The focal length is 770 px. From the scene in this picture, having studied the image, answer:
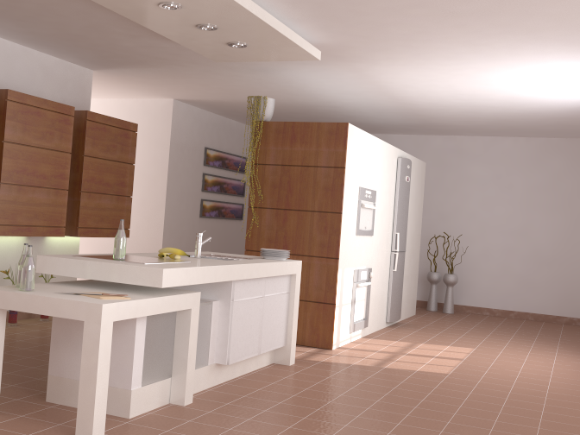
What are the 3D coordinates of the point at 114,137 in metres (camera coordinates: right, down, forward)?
(-1.76, -0.80, 7.55)

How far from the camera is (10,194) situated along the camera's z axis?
6.18 metres

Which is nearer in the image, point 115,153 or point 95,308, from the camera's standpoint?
point 95,308

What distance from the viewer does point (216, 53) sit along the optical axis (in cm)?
591

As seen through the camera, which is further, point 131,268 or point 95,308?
point 131,268

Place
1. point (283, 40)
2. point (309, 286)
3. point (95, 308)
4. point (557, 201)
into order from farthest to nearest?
point (557, 201), point (309, 286), point (283, 40), point (95, 308)

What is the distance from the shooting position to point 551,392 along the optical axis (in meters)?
5.71

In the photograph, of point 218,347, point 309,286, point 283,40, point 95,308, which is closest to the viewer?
point 95,308

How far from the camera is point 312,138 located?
6.88 m

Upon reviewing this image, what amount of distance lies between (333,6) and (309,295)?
2799 mm

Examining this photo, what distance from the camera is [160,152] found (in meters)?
9.38

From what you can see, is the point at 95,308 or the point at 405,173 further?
the point at 405,173

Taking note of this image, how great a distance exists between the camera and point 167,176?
9343 mm

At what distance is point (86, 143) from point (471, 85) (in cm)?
367

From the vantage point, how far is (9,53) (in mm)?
6573

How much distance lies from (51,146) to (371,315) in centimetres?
364

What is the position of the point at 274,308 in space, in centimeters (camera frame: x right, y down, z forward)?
(-12, 66, 557)

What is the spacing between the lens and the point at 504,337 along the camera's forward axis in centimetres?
865

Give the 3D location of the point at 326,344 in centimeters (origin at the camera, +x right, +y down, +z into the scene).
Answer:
(32, 111, 677)

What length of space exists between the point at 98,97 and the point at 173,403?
6.16m

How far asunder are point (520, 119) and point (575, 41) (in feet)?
12.5

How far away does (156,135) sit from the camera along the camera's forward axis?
9402 millimetres

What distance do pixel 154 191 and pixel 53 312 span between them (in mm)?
5864
